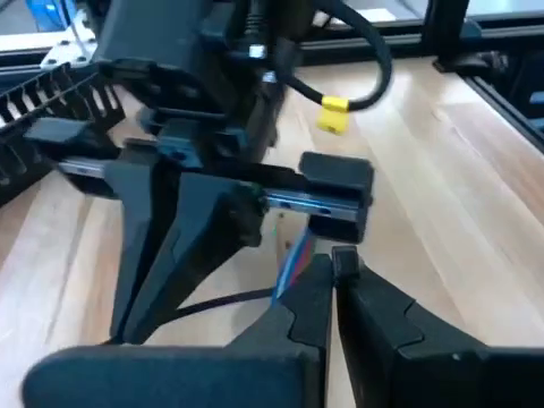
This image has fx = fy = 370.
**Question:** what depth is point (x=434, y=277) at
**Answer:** 0.213 m.

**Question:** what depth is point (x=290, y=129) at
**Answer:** 0.332 m.

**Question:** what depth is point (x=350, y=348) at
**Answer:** 0.085 m.

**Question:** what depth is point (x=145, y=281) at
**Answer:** 0.161 m.

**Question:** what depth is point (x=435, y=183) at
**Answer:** 0.272 m.

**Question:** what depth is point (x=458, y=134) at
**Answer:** 0.315 m.

